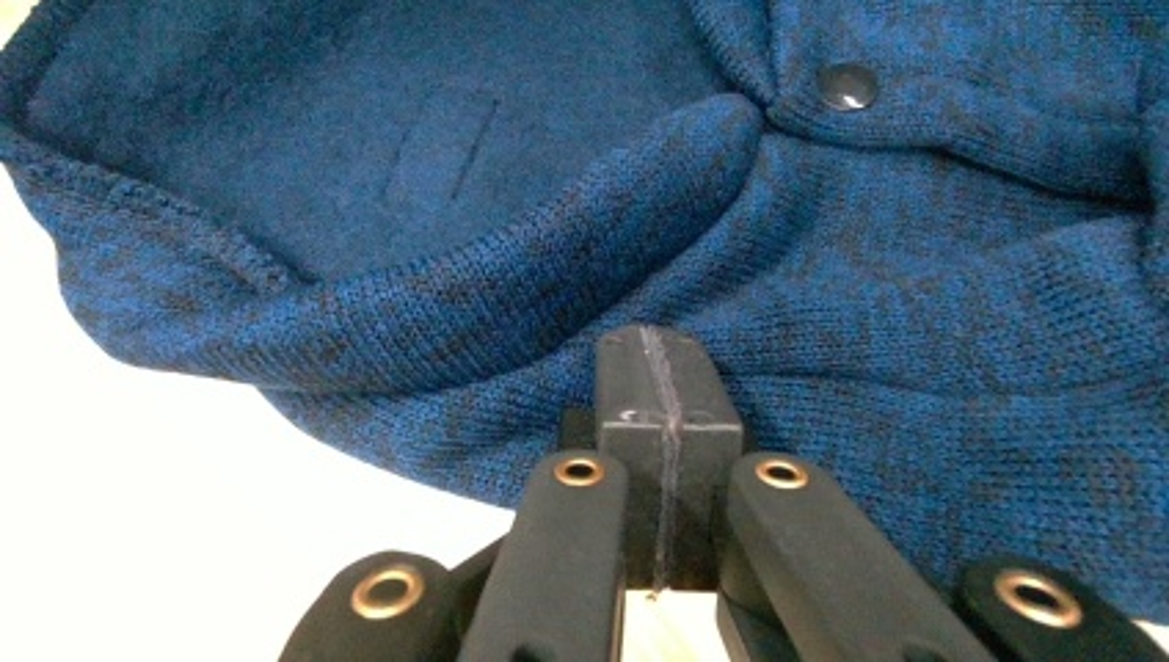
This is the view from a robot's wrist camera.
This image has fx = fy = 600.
Is the button @ 845,86 too wide for a 3 cm grip?
No
Direction check: does moving the button @ 845,86 to the rolled hem @ 456,313 mean going left or right in the image?
left
Moving the button @ 845,86 toward the rolled hem @ 456,313: up or down, as seen in the picture?
down
